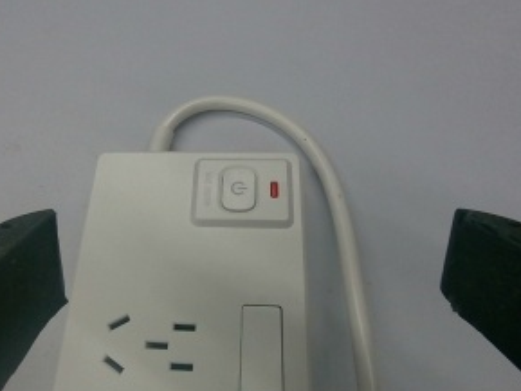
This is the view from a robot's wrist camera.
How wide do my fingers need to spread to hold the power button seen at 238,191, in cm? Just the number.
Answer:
1.3
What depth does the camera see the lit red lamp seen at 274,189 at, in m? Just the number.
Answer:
0.149
